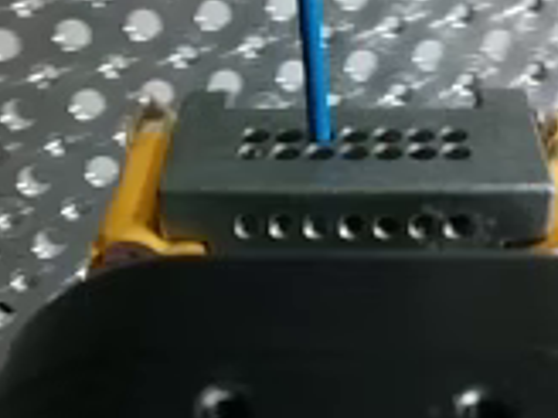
The distance between the lens and pixel 491,127 is 12.0 cm.
A string stretched from the connector @ 358,181 to pixel 93,76 would measure 19.8 cm.
The z-distance from the camera to the connector @ 358,181 is 11.2 cm.
Between pixel 433,406 and pixel 430,164, the distance is 4.5 cm.
